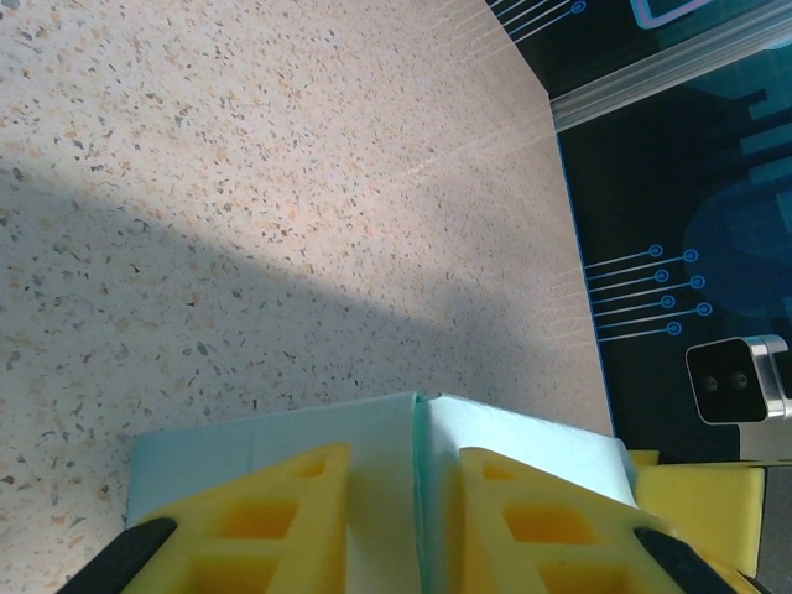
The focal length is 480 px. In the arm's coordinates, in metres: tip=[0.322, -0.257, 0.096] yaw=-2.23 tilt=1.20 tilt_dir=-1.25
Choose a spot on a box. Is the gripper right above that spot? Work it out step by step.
Box: pixel (371, 428)
Where the gripper would land: (402, 473)
Gap right in the image ≈ -0.009 m
Gap up in the image ≈ 0.008 m
Image right, in the arm's axes = (cos(yaw), sin(yaw)) = (cos(-2.23), sin(-2.23)) = (-0.612, -0.790)
Image up, in the arm's axes = (-sin(yaw), cos(yaw)) = (0.790, -0.612)
Move = gap right * image right + gap up * image up = -0.009 * (-0.612, -0.790) + 0.008 * (0.790, -0.612) = (0.012, 0.002) m
Goal = tip + move = (0.322, -0.257) + (0.012, 0.002) = (0.334, -0.255) m
Distance to move = sqrt(0.012^2 + 0.002^2) = 0.012 m
Lined up (within 0.02 m)? 0.012 < 0.02, so yes
